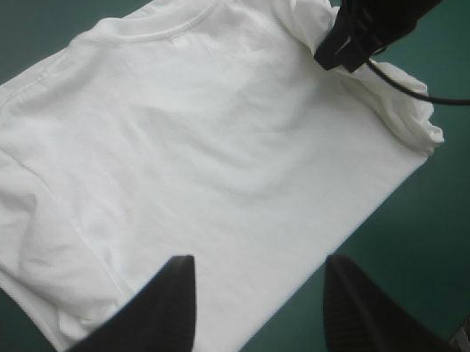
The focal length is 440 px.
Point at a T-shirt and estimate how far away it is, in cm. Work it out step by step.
Location: (186, 129)
Edge pixels: (23, 309), (334, 8)
Apparent span = sqrt((334 - 23)^2 + (309 - 8)^2) = 433 px
Physical span: about 40.8 cm
Distance = focal length * physical span / apparent span = 440 * 40.8 / 433 = 41.5 cm
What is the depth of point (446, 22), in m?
0.562
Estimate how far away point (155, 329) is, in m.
0.080
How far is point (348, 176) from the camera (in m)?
0.451
